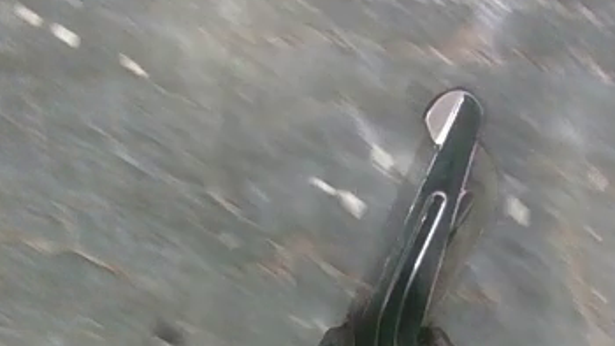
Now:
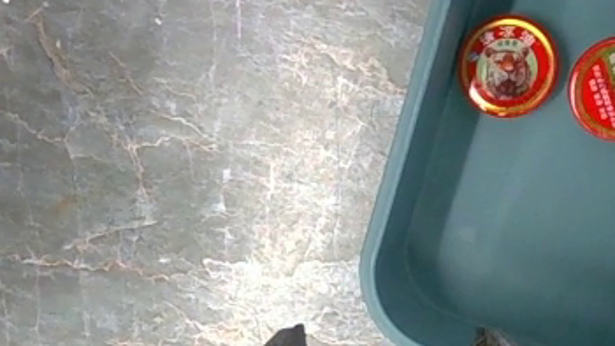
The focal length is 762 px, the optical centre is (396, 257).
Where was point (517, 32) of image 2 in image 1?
out of view
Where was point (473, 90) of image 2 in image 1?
out of view
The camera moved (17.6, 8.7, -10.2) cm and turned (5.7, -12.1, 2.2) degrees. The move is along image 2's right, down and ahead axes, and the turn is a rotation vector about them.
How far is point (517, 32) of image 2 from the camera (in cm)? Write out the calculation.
Match in image 1: out of view, so can't triangulate
Depth ≈ 19.3 cm
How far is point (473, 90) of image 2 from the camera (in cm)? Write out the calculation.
Match in image 1: out of view, so can't triangulate
Depth ≈ 19.8 cm
